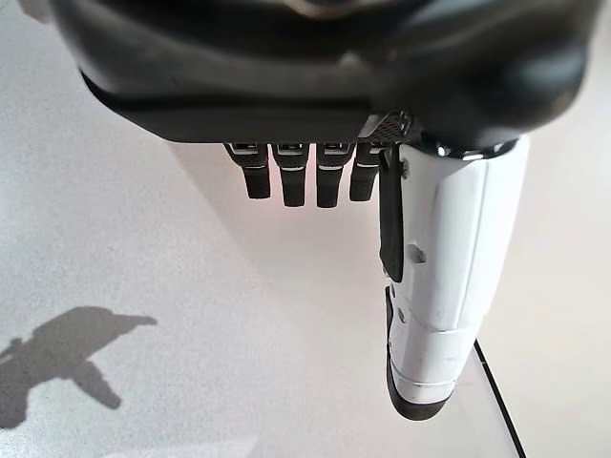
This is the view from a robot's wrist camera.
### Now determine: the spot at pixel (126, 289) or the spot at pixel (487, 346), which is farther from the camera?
the spot at pixel (487, 346)

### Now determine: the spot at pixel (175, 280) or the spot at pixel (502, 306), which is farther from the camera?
the spot at pixel (502, 306)

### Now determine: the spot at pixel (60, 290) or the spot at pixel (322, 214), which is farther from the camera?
the spot at pixel (322, 214)

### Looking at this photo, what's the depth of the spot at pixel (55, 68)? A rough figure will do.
30 inches

